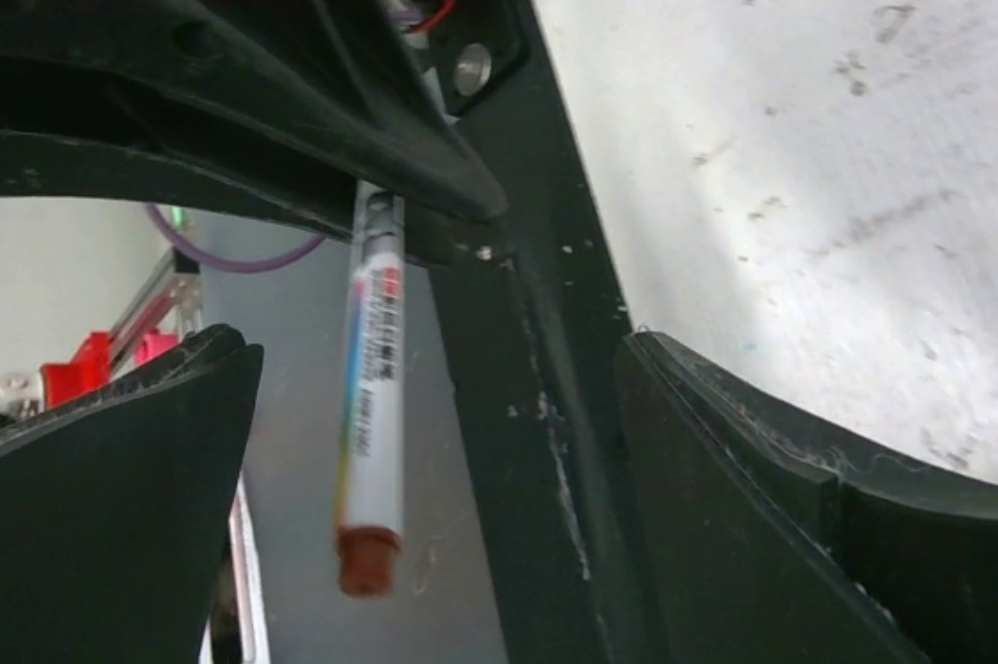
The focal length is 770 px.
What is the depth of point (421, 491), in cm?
46.3
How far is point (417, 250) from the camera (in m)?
0.190
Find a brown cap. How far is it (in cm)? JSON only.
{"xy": [364, 544], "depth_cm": 11.8}
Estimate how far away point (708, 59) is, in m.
0.328
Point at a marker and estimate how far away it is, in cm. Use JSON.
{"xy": [369, 482], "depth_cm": 12.3}
